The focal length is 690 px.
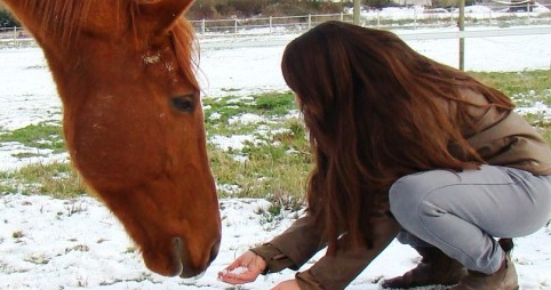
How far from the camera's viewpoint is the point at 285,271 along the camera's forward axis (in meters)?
3.09

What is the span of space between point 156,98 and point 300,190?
7.34ft

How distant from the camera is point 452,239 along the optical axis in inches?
94.9

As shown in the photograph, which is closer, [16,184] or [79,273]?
[79,273]

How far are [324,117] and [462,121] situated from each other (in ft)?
1.61

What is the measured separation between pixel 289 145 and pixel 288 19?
17.5 metres

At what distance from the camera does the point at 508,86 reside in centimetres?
970

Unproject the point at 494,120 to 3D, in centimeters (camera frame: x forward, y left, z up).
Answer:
(251, -78, 9)

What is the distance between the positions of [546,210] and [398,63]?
783 mm

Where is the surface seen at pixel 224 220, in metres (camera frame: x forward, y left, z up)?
(3.95, 0.29, -0.44)

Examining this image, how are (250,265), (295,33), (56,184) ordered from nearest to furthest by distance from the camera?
1. (250,265)
2. (56,184)
3. (295,33)

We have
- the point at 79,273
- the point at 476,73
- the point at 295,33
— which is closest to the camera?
the point at 79,273

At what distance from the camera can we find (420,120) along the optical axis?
2360 mm

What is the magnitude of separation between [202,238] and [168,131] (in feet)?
1.17

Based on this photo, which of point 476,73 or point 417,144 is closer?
point 417,144

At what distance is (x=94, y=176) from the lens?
220 centimetres

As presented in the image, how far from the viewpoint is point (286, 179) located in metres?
4.60

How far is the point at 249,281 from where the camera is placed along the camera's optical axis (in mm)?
2537

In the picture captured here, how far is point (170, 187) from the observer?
217 cm

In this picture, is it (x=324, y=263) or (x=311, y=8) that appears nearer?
(x=324, y=263)

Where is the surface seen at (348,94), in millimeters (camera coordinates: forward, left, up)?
(2408, -249, 175)

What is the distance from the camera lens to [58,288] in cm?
293

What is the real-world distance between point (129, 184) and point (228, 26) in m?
20.8
